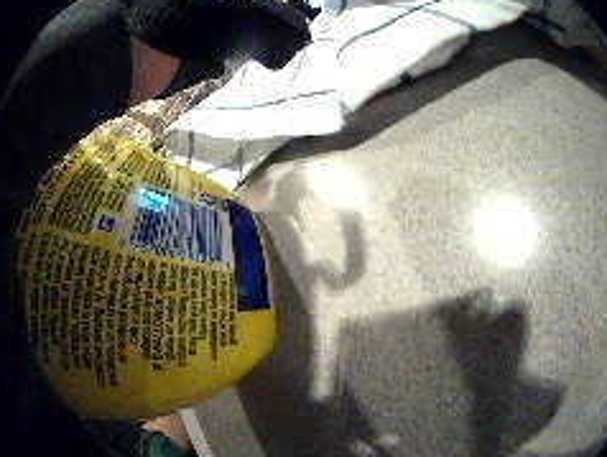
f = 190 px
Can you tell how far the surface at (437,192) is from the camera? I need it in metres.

About 0.040 m.

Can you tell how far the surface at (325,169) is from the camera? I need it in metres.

About 0.068 m.

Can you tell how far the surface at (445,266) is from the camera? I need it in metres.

About 0.035 m.

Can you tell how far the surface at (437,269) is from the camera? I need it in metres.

About 0.036 m.

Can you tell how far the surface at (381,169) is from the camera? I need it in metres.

About 0.053 m.

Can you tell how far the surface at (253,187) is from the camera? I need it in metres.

About 0.099 m.

